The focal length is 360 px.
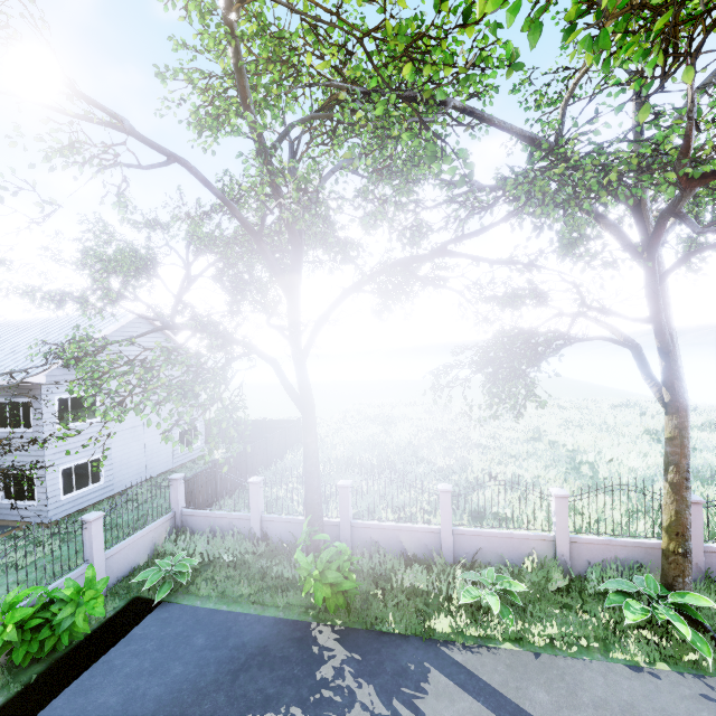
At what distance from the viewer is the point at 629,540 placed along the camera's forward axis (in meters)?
10.2

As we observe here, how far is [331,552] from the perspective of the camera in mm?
8969

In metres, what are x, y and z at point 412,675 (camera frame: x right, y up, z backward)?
(1.16, -6.77, -7.64)

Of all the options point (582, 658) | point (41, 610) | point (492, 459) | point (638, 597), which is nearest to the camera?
point (582, 658)

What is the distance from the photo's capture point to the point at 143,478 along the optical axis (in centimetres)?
1927

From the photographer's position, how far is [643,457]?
1967 centimetres

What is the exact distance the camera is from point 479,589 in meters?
9.55

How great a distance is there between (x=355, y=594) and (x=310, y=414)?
5119 millimetres

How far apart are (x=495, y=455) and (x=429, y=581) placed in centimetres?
1223

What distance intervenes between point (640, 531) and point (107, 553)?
17292 millimetres

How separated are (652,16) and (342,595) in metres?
10.7

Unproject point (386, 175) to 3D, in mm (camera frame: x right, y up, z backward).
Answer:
(1029, 6598, -12914)

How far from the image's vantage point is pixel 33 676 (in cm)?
795

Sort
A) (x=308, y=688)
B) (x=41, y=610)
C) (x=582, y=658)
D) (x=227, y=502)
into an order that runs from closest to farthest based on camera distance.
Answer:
(x=308, y=688), (x=582, y=658), (x=41, y=610), (x=227, y=502)

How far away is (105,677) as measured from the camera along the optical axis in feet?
25.9

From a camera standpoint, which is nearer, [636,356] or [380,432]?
[636,356]

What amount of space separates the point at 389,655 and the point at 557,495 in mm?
6238

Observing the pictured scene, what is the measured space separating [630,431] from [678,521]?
20.9 meters

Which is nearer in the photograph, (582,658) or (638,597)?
(582,658)

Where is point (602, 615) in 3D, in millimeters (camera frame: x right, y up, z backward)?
(6092, -6427, -8922)

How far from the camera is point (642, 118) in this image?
313 cm

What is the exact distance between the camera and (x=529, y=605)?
30.4ft
